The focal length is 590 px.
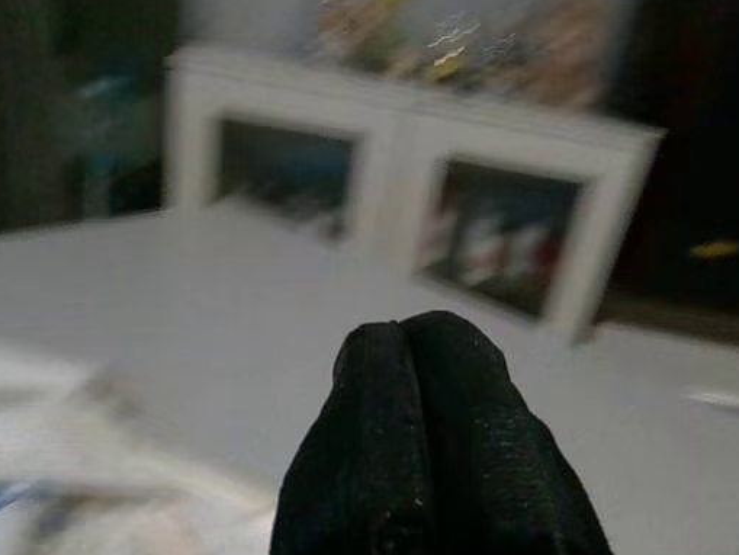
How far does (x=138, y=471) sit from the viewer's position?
0.300m

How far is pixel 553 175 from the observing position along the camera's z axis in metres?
0.935

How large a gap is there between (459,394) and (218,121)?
0.947m

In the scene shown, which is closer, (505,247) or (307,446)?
(307,446)

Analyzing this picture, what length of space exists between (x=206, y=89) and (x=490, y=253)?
1.798 ft

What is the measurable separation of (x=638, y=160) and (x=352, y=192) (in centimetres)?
44.6

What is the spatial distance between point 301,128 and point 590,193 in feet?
1.546

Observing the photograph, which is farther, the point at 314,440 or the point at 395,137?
the point at 395,137

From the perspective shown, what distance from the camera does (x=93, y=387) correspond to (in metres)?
0.318

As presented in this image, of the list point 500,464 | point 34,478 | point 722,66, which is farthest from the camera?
point 722,66

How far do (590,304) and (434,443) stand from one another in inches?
39.34

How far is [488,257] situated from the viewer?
1.048 meters

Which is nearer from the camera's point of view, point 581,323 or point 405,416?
point 405,416

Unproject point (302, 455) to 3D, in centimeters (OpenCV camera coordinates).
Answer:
(-0.8, 2.1, 7.0)

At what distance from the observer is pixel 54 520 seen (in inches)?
9.35

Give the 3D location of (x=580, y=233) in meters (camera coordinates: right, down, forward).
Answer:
(0.342, -0.072, 0.954)

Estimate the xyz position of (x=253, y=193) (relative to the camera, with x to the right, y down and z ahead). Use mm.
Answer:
(-200, -144, 1003)

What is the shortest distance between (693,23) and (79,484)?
1.113 metres

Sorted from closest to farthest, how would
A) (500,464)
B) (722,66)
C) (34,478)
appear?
(500,464)
(34,478)
(722,66)

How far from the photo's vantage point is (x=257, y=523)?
293mm

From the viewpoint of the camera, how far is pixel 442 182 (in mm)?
963

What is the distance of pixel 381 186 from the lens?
945 mm

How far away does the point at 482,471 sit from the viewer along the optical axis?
0.202ft
